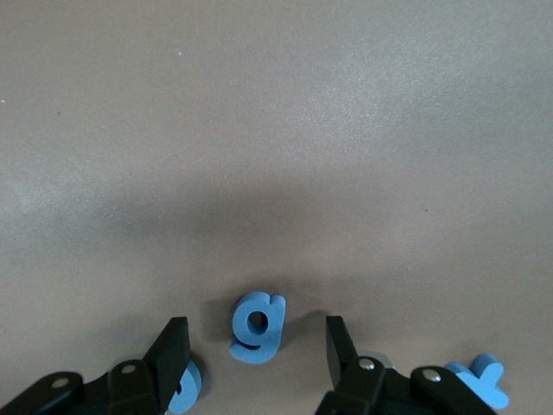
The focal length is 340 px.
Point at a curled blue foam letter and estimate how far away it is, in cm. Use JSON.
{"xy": [256, 341], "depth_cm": 15.6}
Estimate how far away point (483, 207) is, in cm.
15.1
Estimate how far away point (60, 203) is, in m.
0.158
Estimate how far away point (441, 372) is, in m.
0.102
